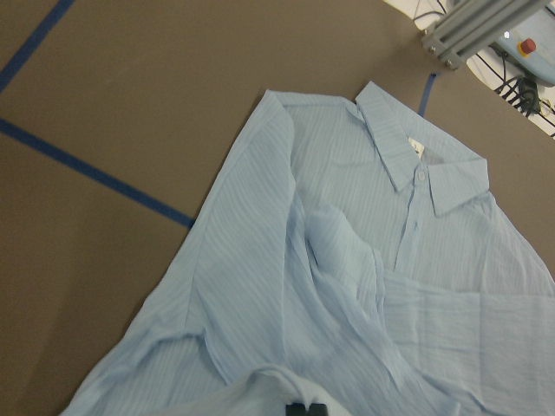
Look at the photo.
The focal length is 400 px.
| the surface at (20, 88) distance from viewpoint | 34.1 cm |
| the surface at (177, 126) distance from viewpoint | 39.1 cm |
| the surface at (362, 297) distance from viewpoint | 41.1 cm |
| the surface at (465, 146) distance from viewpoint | 55.7 cm |
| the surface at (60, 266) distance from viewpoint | 31.6 cm |
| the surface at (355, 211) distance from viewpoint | 45.0 cm |
